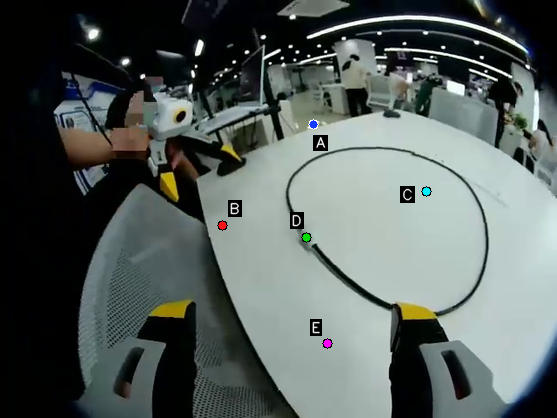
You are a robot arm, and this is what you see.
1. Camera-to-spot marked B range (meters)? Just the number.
0.353
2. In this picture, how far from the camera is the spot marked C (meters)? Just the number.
0.298
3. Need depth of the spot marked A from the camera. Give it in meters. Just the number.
3.291
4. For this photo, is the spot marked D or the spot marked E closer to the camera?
spot marked E
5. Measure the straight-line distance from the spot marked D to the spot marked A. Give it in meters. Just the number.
3.589
